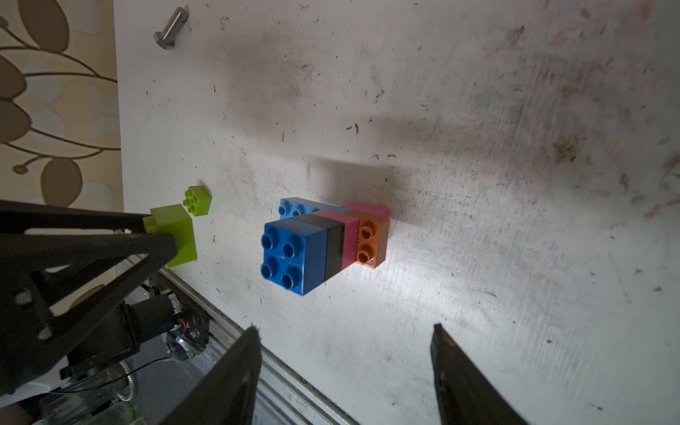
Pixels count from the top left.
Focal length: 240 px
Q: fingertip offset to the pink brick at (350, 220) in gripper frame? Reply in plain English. 0.1 inches to the right, 0.3 inches up and 3.1 inches forward to reach the pink brick at (350, 220).
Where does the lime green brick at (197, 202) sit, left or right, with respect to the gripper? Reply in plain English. Hmm, left.
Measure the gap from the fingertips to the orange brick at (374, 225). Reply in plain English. Something like 3.2 inches.
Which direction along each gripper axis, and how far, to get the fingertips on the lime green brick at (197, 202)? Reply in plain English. In the end effector's own frame, reaching the lime green brick at (197, 202) takes a move of 8.5 inches to the left, 2.3 inches down and 9.6 inches forward.
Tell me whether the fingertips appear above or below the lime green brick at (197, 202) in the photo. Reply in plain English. The fingertips appear below the lime green brick at (197, 202) in the photo.
